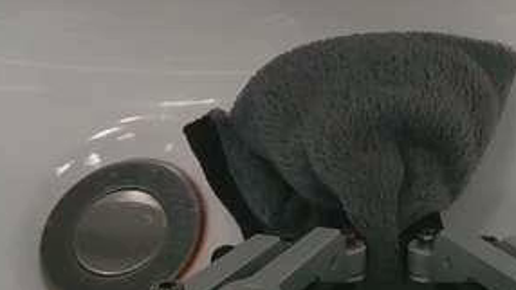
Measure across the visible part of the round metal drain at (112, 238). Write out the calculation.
True size ≈ 6.0 cm
Opposite edges: (47, 283), (191, 184)
Size in the image = √((191 − 47)² + (283 − 184)²) = 175 px
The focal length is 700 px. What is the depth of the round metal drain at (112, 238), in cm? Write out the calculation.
Depth = focal length × true size / size in the image = 700 × 6.0 / 175 = 24.0 cm
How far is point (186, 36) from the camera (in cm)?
26.6
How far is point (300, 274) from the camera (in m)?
0.139
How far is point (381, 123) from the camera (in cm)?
17.3
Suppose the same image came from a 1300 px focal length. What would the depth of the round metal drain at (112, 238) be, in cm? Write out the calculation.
Depth = focal length × true size / size in the image = 1300 × 6.0 / 175 = 44.6 cm
